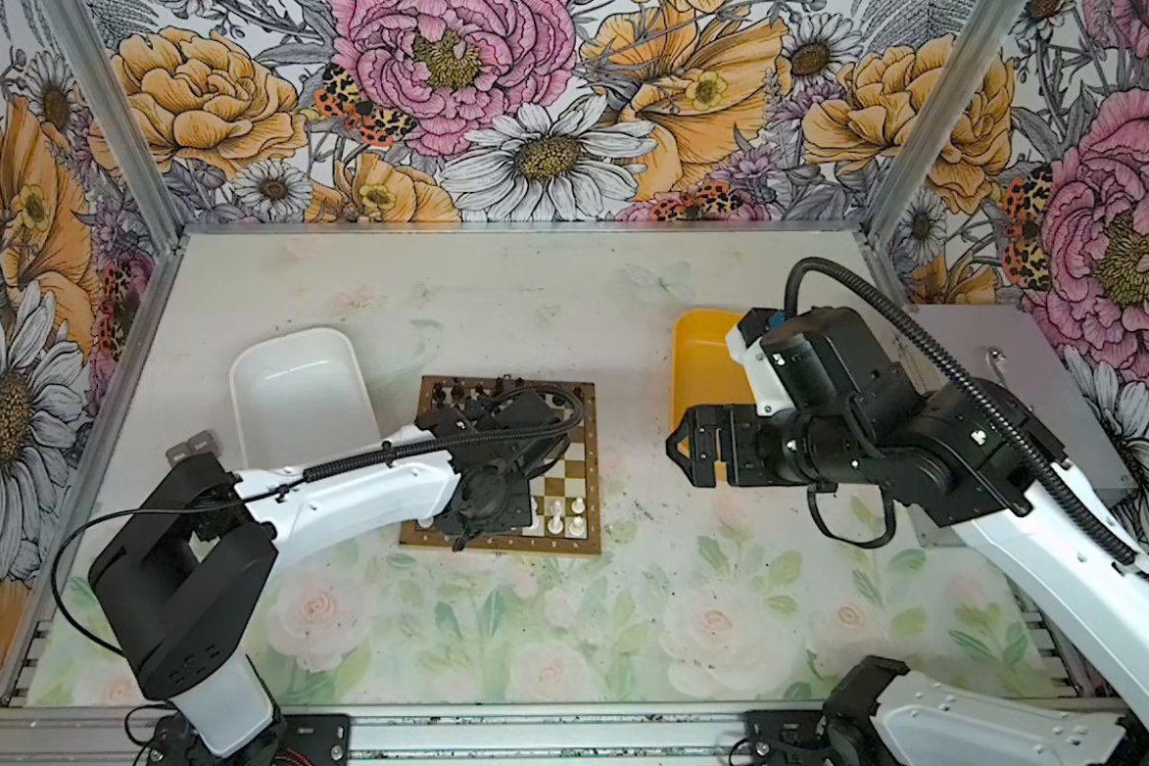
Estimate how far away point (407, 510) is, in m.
0.58
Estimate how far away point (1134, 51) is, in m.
0.79
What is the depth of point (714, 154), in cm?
119.2
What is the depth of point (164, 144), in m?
1.16
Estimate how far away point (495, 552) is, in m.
0.89
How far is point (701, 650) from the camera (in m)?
0.82
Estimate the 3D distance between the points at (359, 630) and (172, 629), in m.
0.43
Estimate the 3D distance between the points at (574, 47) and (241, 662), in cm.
84.4
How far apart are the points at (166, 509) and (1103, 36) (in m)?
1.05
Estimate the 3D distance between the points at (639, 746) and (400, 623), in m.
0.28
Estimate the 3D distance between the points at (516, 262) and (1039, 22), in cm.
76.1
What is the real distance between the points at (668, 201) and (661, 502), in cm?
54.3
